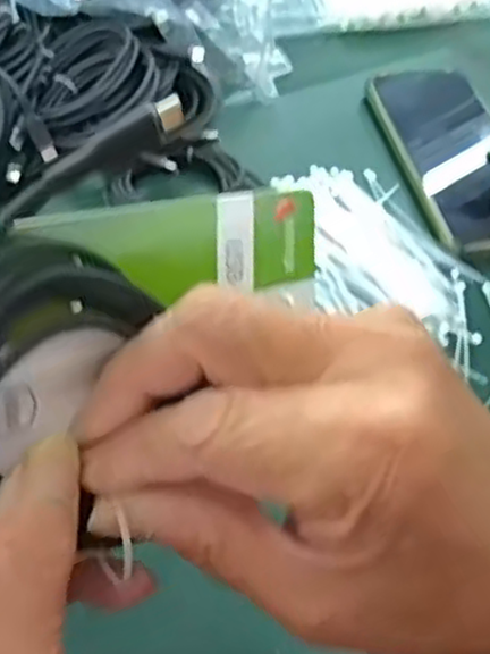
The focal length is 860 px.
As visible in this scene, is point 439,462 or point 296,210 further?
point 296,210

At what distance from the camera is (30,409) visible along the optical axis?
22.8cm

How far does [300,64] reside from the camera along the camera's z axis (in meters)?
0.63

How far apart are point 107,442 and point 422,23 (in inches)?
21.44

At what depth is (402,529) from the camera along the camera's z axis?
0.20 metres

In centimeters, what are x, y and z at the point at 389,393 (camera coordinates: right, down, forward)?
(3.3, 1.5, 20.0)

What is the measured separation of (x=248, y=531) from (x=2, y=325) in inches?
3.21

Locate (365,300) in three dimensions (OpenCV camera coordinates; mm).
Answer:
(68, -15, 493)

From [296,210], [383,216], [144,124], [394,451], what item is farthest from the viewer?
[383,216]

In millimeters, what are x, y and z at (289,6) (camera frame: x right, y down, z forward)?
(34, -247, 657)

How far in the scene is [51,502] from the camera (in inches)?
8.51

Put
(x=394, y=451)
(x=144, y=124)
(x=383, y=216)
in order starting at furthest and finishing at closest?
(x=383, y=216) → (x=144, y=124) → (x=394, y=451)

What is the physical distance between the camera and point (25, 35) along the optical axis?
1.805ft

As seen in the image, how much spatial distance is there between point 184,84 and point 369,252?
17.7cm

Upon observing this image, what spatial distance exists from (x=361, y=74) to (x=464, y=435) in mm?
475

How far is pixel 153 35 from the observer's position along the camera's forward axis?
0.55 m

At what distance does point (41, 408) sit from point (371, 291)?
0.30 m

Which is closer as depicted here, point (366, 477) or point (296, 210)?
point (366, 477)

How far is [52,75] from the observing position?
54.9 cm

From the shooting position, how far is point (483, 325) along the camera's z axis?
492mm

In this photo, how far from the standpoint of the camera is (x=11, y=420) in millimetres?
225

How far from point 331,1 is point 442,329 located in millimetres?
316

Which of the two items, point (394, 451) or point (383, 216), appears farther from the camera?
point (383, 216)
